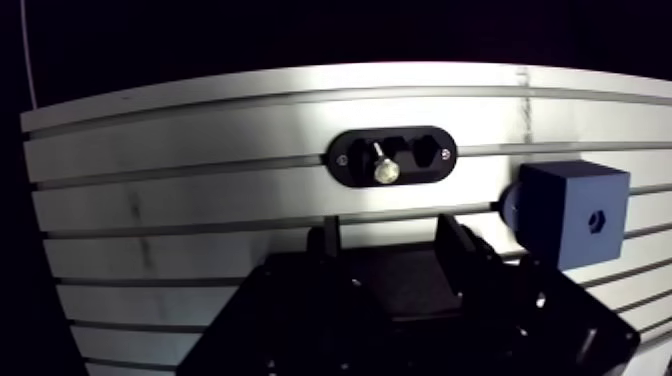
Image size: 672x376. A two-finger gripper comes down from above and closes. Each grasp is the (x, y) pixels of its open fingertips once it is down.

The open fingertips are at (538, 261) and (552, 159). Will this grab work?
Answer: Yes

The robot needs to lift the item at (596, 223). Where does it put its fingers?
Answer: [[555, 262], [558, 160]]

